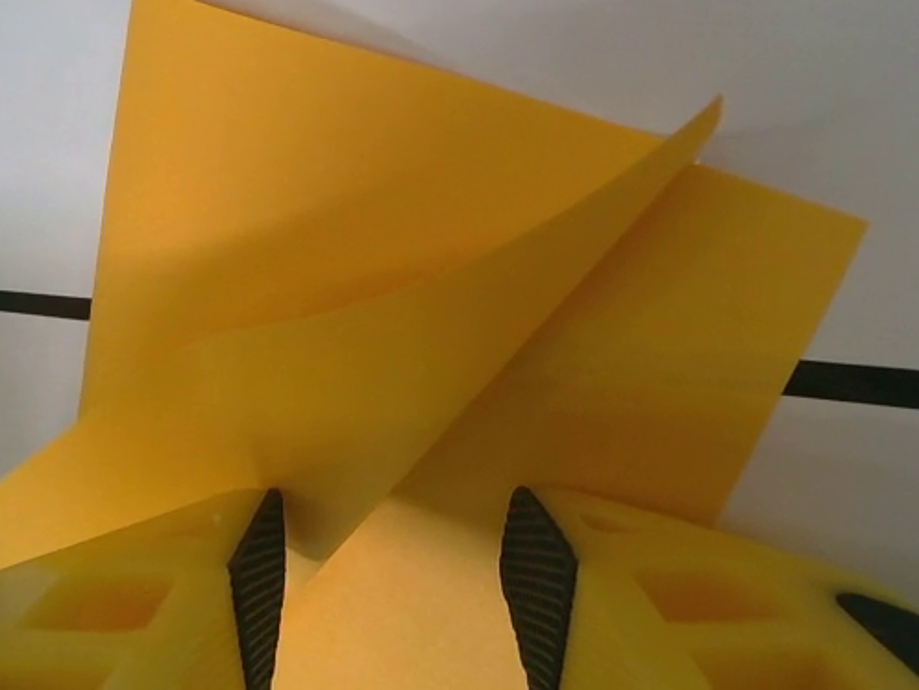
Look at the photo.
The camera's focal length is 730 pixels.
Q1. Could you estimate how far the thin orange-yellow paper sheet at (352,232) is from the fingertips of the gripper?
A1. Something like 3.8 centimeters.

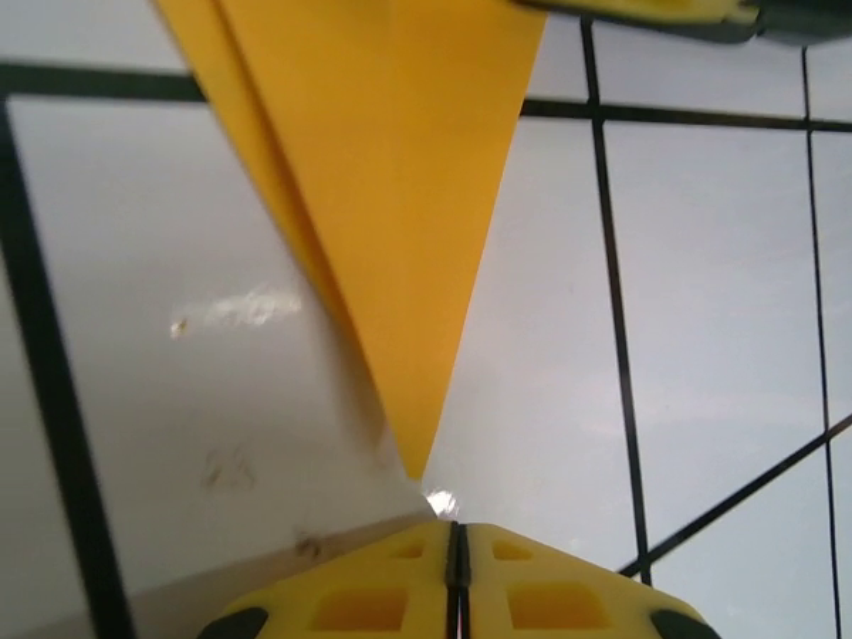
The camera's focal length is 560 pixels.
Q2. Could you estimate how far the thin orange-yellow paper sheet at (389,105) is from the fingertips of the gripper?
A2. Something like 7.2 centimeters.

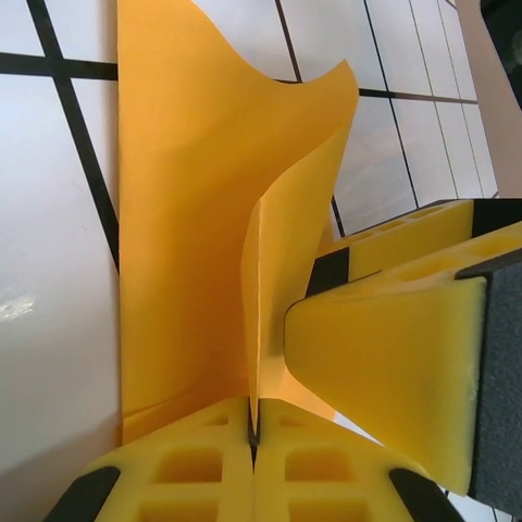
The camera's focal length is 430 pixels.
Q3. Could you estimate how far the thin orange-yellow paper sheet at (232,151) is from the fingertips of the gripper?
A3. Something like 6.7 centimeters.

